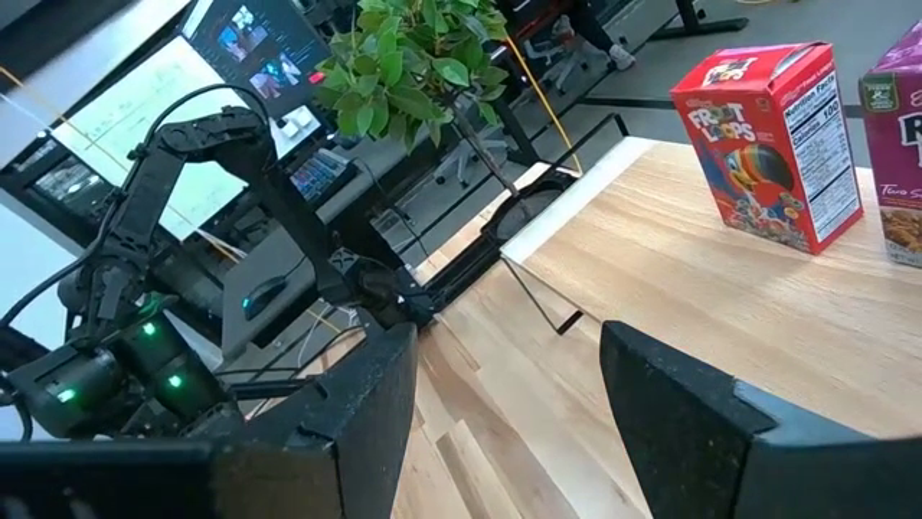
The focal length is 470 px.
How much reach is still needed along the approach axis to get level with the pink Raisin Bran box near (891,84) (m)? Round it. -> 0.12 m along the approach axis.
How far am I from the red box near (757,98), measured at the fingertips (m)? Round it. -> Around 0.22 m, I'd say.
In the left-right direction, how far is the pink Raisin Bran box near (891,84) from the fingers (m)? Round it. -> 0.17 m to the right to line up with the pink Raisin Bran box near (891,84).
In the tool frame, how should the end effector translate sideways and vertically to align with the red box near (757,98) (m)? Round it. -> The in-plane displacement from the gripper axis to the red box near (757,98) amounts to 0.14 m to the right and 0.05 m up.
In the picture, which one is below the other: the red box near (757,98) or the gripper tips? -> In the picture, the gripper tips are below the red box near (757,98).
